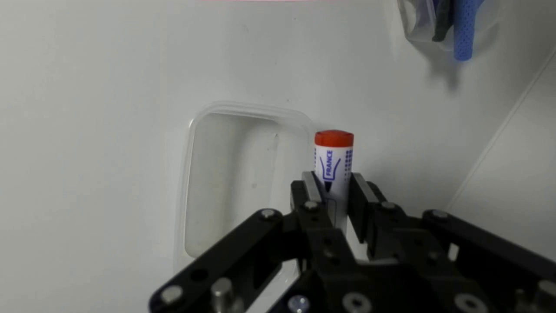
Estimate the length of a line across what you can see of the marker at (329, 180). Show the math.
Real size ≈ 1.6 cm
Opposite edges: (318, 179), (349, 182)
Size in pixels = sqrt((349 - 318)^2 + (182 - 179)^2) = 31 px
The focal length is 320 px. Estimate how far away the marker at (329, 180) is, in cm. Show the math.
Depth = focal length * real size / size in pixels = 320 * 1.6 / 31 = 16.5 cm
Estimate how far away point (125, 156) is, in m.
0.26
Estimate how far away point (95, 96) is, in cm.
23.9
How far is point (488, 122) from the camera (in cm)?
41.1
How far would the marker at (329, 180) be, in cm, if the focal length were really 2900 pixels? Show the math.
Depth = focal length * real size / size in pixels = 2900 * 1.6 / 31 = 149.7 cm
